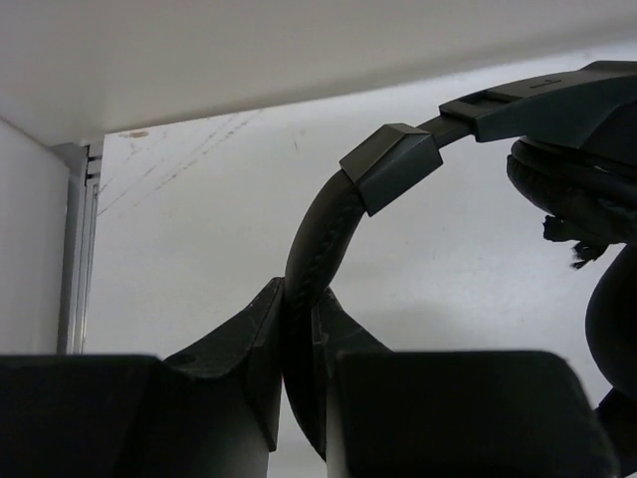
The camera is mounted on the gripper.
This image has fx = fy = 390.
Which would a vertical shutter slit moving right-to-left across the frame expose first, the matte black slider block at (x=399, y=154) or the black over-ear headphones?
the black over-ear headphones
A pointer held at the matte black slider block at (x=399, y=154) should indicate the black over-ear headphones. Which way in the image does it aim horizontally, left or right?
right
